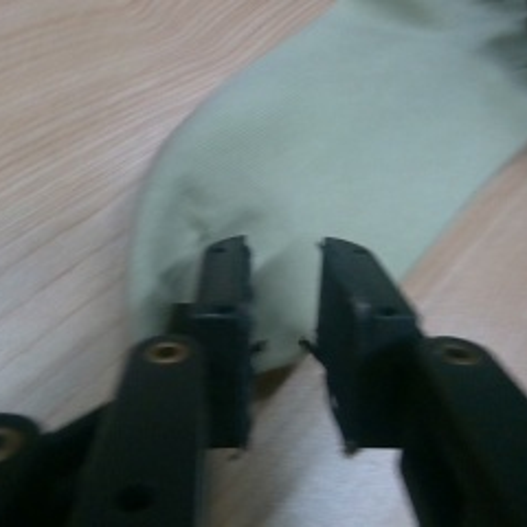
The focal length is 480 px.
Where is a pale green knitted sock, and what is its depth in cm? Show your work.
Location: (343, 146)
Opposite edges: (246, 70), (413, 259)
Size in the image = √((413 - 246)² + (259 - 70)²) = 252 px
Actual size ≈ 7.5 cm
Depth = focal length × actual size / size in the image = 480 × 7.5 / 252 = 14.3 cm
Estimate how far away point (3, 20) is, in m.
0.138
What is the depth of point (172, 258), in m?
0.103
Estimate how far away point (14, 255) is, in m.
0.113
